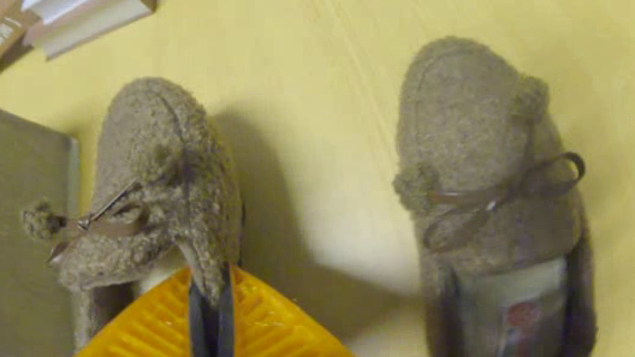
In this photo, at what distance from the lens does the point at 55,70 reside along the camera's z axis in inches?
14.01

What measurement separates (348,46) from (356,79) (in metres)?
0.033

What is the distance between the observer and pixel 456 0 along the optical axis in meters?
0.264

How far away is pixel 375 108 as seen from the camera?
0.262m

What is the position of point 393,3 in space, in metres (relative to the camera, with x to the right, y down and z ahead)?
(0.067, -0.151, 0.276)

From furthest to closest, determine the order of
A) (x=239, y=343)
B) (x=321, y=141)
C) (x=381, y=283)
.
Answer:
(x=321, y=141) > (x=381, y=283) > (x=239, y=343)

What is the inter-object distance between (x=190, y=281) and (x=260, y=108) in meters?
0.182

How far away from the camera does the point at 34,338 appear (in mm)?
208

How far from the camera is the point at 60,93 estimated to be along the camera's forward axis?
0.344 m

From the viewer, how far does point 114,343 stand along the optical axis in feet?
0.300

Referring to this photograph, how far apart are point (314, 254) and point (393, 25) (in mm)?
194

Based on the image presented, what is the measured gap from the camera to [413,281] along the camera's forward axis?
0.228 m

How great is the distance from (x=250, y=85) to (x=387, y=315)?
210 mm

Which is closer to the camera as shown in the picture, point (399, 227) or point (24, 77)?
point (399, 227)

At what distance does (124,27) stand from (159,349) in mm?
374

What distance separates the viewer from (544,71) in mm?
236

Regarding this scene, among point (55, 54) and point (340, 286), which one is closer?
point (340, 286)

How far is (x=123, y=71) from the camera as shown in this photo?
0.328 meters

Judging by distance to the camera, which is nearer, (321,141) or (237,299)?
(237,299)

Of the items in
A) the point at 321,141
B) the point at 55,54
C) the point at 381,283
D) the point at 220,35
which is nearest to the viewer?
the point at 381,283

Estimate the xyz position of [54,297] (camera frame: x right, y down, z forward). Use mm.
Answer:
(-189, 114, 241)

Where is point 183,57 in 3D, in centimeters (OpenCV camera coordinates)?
(-11.4, -12.1, 31.3)

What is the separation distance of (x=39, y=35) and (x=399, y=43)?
14.82 inches
